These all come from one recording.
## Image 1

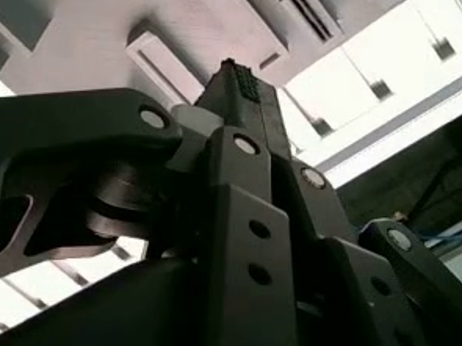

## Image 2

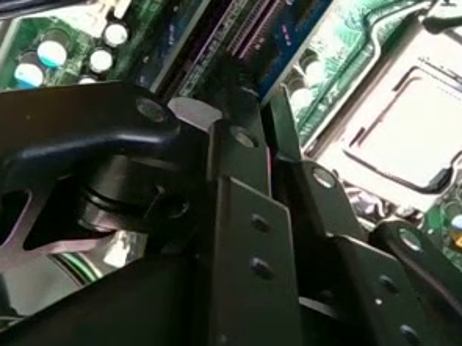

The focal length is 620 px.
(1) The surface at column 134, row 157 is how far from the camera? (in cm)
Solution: I'd say 10.9 centimeters.
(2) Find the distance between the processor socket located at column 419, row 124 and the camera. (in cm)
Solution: Maybe 18.8 centimeters.
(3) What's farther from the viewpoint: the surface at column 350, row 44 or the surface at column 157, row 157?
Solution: The surface at column 350, row 44, it's more distant.
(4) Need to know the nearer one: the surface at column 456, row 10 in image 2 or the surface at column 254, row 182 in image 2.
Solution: The nearer one is the surface at column 254, row 182 in image 2.
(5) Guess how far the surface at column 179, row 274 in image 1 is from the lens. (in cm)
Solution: About 8.9 centimeters from the camera.
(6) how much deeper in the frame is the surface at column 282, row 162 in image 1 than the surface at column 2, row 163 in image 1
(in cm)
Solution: 4.5 centimeters.
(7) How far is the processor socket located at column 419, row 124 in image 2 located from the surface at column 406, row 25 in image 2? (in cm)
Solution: The distance is about 3.1 centimeters.
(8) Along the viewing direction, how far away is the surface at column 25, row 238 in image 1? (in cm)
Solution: Roughly 10.3 centimeters from the viewpoint.
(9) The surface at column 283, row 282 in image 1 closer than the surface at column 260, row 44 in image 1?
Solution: yes
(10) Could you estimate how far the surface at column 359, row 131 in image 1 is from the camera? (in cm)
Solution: About 37.0 centimeters from the camera.
